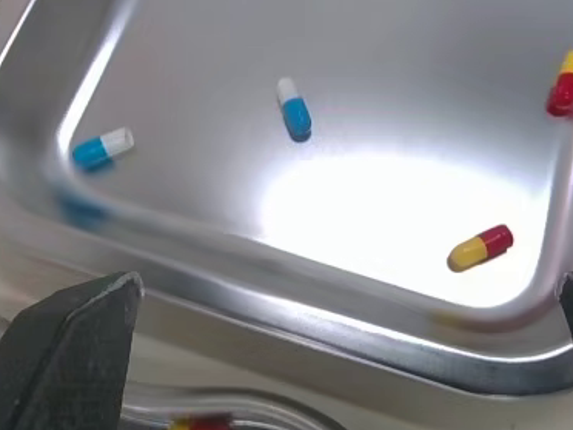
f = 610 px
### Does the spot at 93,312 lie farther from the camera than the spot at 410,168?
A: No
B: Yes
A

### Any idea how far the spot at 48,227 is from the spot at 489,17?
A: 16.5 centimeters
B: 10.6 centimeters
A

### Which of the spot at 48,227 and the spot at 489,17 is the camera farther from?
A: the spot at 489,17
B: the spot at 48,227
A

### Using depth, how far is the spot at 288,63 from the spot at 237,113?
A: 1.4 centimeters
B: 2.6 centimeters
C: 0.8 centimeters
D: 4.8 centimeters
B

